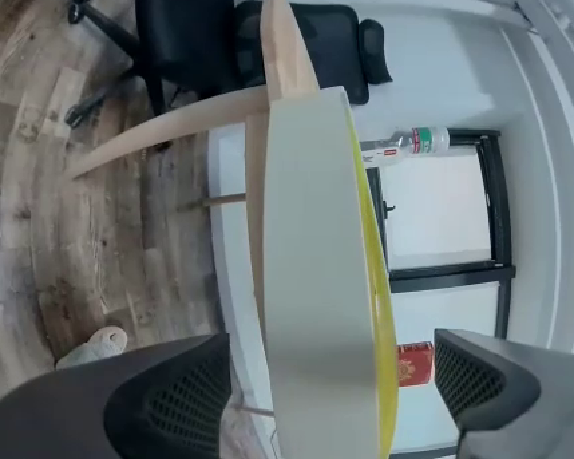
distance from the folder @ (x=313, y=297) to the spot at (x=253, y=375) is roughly 58 inches
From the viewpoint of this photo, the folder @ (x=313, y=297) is 4 inches away.
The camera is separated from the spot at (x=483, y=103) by 25 inches.
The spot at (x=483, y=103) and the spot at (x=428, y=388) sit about 74 inches from each other.
